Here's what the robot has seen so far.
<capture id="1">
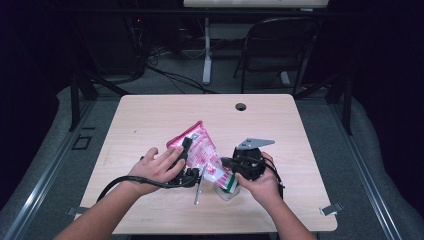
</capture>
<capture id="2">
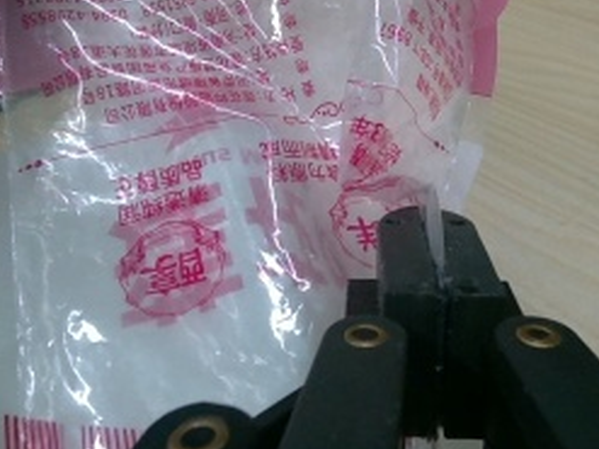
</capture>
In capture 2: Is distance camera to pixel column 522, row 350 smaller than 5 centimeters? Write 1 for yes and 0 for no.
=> 0
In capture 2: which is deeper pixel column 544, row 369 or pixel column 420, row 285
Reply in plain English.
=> Of pixel column 544, row 369 and pixel column 420, row 285, the more remote from the camera is pixel column 420, row 285.
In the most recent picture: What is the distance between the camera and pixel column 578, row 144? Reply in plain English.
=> From the lens, pixel column 578, row 144 is about 26.8 centimeters away.
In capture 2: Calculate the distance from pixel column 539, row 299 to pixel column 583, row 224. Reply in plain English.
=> The vector from pixel column 539, row 299 to pixel column 583, row 224 has a length of 4.7 centimeters.
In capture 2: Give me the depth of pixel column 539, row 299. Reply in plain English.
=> The scene depth at pixel column 539, row 299 is 22.8 centimeters.
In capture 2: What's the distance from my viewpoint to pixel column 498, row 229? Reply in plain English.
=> The camera sees pixel column 498, row 229 at a depth of 25.6 centimeters.
